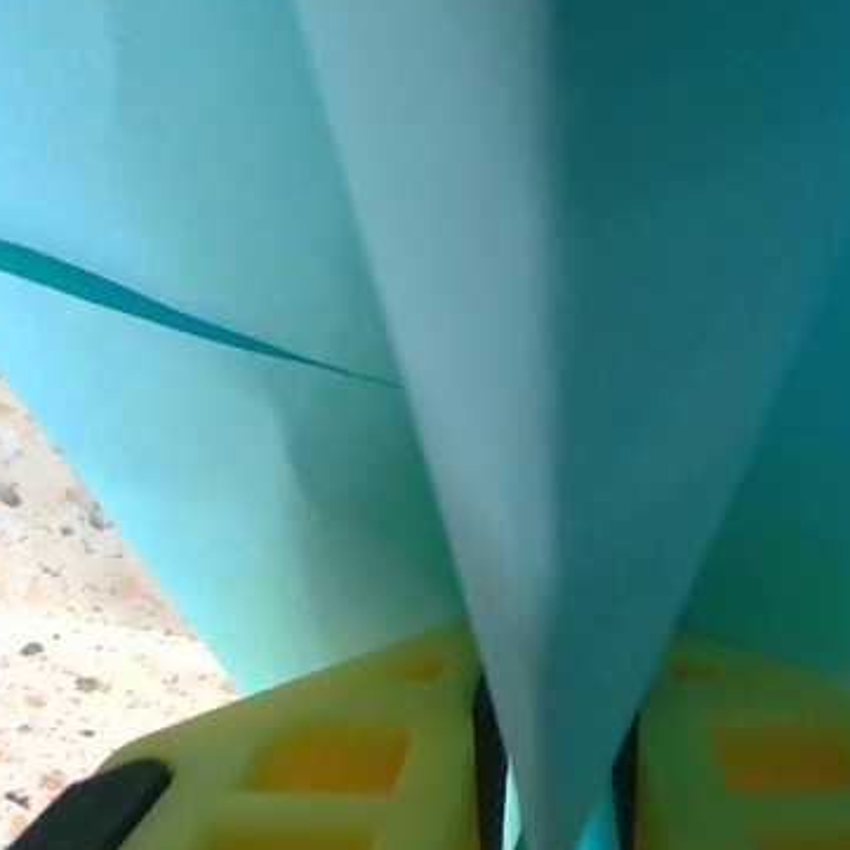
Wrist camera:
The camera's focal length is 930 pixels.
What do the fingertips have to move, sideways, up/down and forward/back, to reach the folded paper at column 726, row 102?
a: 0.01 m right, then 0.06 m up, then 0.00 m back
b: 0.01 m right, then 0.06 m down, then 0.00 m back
a
